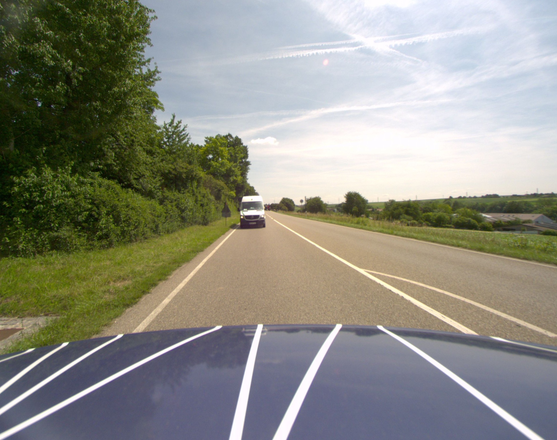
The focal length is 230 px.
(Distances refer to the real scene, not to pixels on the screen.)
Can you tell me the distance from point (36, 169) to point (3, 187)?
93cm

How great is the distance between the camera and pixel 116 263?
21.1ft

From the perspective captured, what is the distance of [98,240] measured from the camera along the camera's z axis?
771cm

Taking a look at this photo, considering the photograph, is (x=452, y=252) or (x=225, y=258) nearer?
(x=225, y=258)

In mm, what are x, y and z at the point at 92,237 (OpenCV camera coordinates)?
(-6492, 612, 7606)

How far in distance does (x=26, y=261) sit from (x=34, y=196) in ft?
5.94

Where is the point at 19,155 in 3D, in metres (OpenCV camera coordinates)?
(-7.92, -1.97, 6.38)

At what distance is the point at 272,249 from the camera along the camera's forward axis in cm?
937

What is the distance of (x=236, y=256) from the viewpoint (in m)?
7.94

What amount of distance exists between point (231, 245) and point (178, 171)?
8068 mm

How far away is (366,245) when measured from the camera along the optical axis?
10.5 metres

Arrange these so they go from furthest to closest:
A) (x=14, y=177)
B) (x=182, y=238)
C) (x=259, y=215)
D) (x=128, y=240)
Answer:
(x=259, y=215) > (x=182, y=238) > (x=128, y=240) > (x=14, y=177)

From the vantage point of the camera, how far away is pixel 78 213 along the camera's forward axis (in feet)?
23.4

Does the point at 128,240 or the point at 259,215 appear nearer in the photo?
the point at 128,240

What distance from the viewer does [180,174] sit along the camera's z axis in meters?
15.8

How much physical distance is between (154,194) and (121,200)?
15.4ft

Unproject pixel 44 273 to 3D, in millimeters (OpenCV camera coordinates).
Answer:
(-5815, 1333, 5374)

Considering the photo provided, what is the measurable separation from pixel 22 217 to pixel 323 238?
458 inches

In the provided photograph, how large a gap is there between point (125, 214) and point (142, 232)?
58.6 inches

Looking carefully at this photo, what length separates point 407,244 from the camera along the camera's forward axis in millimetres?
10817

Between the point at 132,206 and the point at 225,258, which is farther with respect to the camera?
the point at 132,206

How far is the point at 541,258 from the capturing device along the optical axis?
27.2 ft

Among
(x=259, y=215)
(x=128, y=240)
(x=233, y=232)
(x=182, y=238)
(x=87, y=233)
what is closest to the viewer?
(x=87, y=233)
